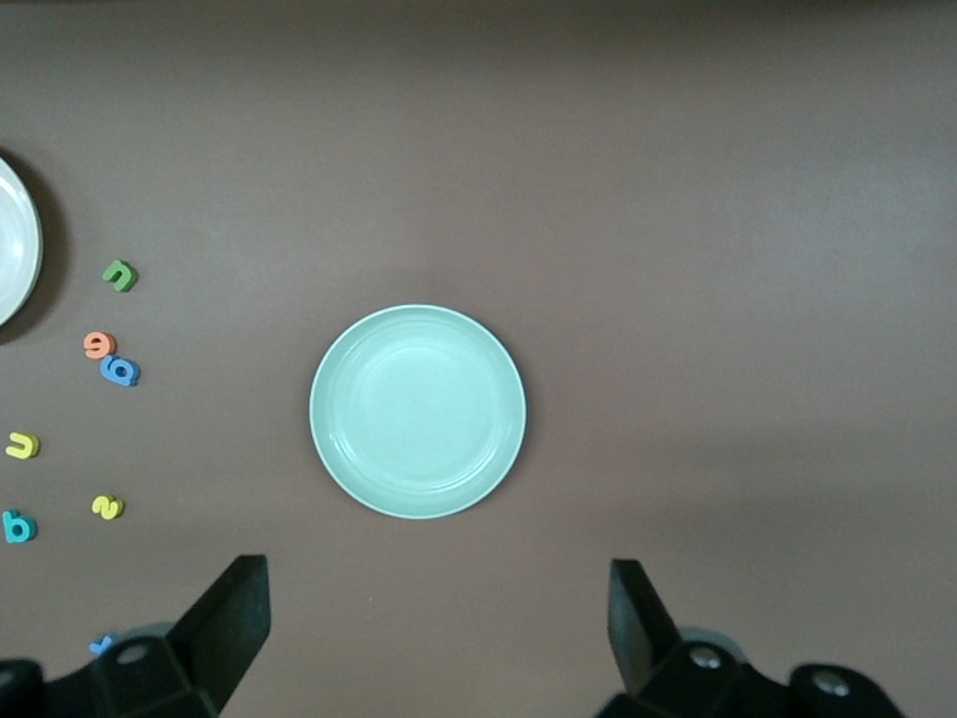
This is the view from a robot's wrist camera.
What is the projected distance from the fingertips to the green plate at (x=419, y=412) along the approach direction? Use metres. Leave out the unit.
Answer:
0.388
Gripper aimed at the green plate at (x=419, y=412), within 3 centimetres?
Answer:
No
